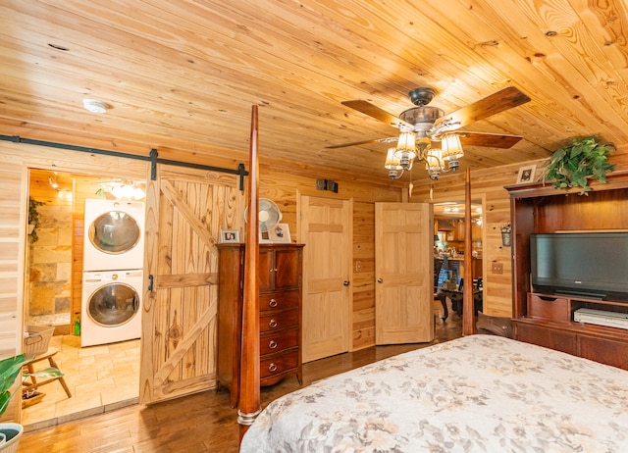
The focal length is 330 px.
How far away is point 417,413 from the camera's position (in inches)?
47.8

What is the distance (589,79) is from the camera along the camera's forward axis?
1842 mm

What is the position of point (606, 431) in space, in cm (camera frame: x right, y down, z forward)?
(97, 68, 110)

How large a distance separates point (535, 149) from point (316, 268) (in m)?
2.57

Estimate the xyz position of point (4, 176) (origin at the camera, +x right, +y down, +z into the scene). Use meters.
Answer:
(-2.22, -0.36, 2.38)

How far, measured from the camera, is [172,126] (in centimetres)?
271

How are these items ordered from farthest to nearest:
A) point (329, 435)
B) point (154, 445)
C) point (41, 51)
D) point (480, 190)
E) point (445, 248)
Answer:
point (445, 248)
point (480, 190)
point (154, 445)
point (41, 51)
point (329, 435)

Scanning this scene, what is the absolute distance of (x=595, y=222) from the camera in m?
3.25

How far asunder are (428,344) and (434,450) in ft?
12.3

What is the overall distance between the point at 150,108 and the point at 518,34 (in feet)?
7.26

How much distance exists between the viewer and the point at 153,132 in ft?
9.36

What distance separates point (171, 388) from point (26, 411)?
42.4 inches

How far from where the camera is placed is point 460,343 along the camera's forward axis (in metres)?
2.07

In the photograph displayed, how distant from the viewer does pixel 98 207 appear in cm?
454

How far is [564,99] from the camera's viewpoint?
2.10 metres

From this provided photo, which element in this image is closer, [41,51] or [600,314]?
[41,51]

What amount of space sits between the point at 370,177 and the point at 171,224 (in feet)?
8.62

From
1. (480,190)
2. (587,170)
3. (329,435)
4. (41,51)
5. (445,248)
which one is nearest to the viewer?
(329,435)

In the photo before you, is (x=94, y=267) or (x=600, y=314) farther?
(x=94, y=267)

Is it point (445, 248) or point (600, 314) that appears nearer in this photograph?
point (600, 314)

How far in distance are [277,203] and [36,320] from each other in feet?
13.1

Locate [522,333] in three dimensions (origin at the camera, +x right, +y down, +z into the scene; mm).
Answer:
(2070, 1067, 3295)

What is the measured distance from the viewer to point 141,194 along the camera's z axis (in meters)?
4.83
